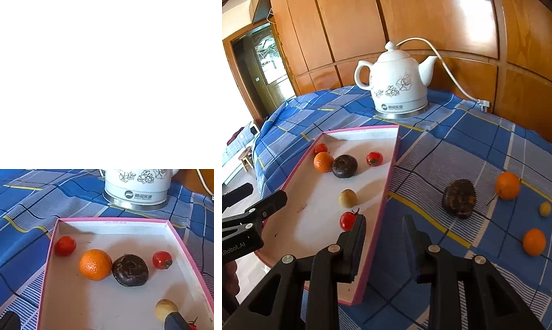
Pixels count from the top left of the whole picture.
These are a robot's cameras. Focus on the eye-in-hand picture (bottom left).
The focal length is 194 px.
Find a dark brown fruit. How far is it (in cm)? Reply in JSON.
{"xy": [130, 270], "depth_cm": 22.8}
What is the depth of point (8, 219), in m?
0.326
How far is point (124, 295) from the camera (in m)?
0.228
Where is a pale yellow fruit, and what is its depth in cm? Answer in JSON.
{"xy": [166, 308], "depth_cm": 18.7}
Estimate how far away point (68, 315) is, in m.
0.206
